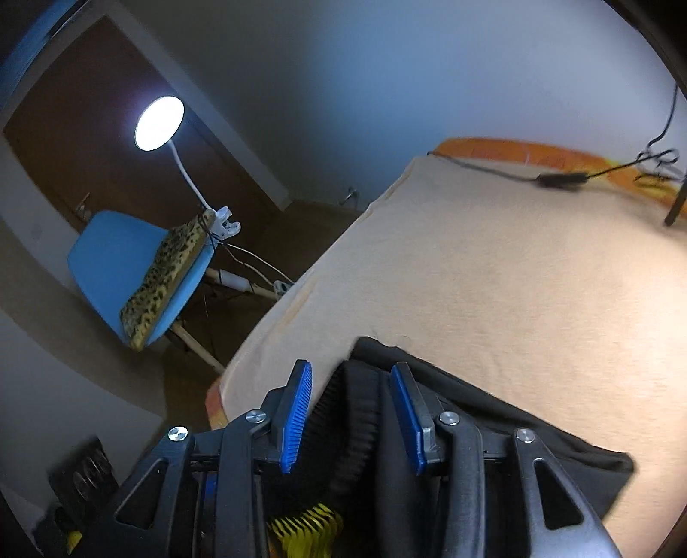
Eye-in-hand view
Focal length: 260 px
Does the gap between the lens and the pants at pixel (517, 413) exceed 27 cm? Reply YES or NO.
NO
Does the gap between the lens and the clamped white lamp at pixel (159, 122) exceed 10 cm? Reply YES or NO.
YES
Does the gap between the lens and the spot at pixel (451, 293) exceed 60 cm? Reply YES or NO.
NO
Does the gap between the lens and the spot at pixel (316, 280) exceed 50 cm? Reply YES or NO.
NO
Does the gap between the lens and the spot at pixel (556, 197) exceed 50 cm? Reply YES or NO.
NO
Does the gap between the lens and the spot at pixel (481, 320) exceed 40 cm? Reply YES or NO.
NO
